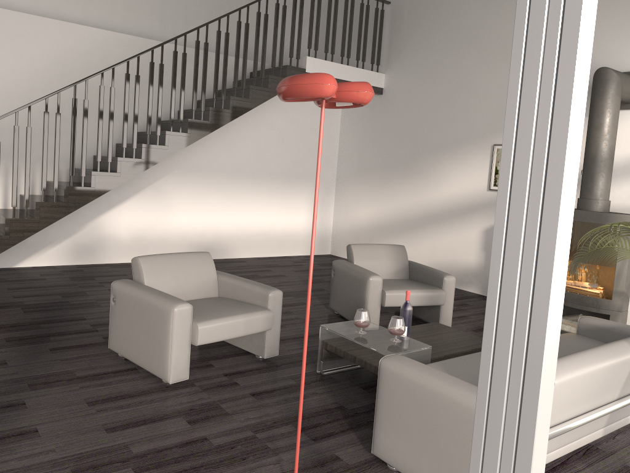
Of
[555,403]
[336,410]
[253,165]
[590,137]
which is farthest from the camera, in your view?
[253,165]

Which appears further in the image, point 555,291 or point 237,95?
point 237,95

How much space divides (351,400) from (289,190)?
5.67 m

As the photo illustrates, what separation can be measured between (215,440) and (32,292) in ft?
11.7

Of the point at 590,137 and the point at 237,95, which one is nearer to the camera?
the point at 590,137

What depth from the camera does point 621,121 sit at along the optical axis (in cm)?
567

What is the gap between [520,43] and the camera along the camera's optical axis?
118cm

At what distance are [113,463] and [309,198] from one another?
267 inches

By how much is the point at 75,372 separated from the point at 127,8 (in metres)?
6.12

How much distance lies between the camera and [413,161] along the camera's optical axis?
7973 mm

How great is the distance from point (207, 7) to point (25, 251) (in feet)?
15.3

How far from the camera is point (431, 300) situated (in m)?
5.02

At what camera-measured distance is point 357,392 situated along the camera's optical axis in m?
3.58

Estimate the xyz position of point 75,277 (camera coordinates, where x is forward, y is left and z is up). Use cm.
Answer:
(629, 276, -72)

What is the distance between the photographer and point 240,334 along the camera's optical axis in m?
3.69

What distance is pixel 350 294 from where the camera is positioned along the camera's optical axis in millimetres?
5135

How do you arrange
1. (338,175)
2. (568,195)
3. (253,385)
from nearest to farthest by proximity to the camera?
(568,195)
(253,385)
(338,175)

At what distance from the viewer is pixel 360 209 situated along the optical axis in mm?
8890

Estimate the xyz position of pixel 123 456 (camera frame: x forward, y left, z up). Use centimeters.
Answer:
(261, 92, -115)

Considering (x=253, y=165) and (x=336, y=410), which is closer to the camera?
(x=336, y=410)

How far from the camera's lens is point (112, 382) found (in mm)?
3456

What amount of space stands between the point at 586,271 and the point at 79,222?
19.5ft

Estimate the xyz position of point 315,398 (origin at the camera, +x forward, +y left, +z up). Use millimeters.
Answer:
(3432, -2, -1153)
